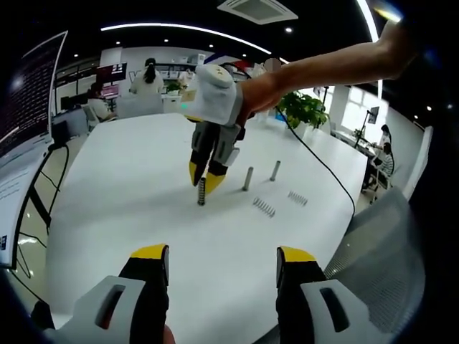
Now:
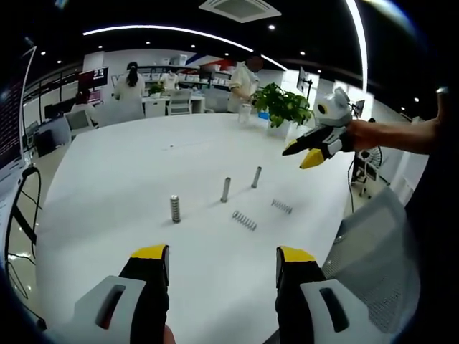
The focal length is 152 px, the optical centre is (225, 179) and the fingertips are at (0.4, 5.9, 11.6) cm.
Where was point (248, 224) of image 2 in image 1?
[267, 211]
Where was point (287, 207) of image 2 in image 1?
[302, 199]
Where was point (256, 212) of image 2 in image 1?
[274, 201]
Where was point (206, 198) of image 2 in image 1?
[228, 186]
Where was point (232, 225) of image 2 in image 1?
[251, 211]
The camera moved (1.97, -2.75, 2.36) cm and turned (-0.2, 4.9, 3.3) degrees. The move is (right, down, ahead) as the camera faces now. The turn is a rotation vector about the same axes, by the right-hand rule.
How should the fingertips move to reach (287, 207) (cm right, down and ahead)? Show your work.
Same point in image 1: (302, 199)
Lens distortion: small
Without the rotation = (302, 199) rotated by (0.2, -4.9, -3.3) degrees = (287, 194)
Parallax in y = 194 − 207 = -13 px
Pixels from centre = 194 − 179 = 15 px
Depth = (focal length × move down − pixels from centre × move ahead) ÷ parallax = (152 × (-2.75) − 15 × 2.36) ÷ (-13) = (-418 − 35.4) ÷ (-13) = -453.4 ÷ (-13) = 34.9 cm
Right of the camera ≈ 15.1 cm
Down from the camera ≈ 7.0 cm
From the fingertips = (right, down, depth) − fingertips = (15.1, 7.0, 34.9) − (0.4, 5.9, 11.6) = (14.7, 1.1, 23.3) cm
If I closed now, would that point be between the fingertips? no
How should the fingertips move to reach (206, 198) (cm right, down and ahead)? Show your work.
Same point in image 1: (228, 186)
Lens distortion: too large to triangulate
Depth ≈ 33.2 cm
Right of the camera ≈ -4.4 cm
Down from the camera ≈ 4.4 cm
From the fingertips = (right, down, depth) − fingertips = (-4.4, 4.4, 33.2) − (0.4, 5.9, 11.6) = (-4.8, -1.5, 21.6) cm
If I closed now, would that point be between the fingertips? no
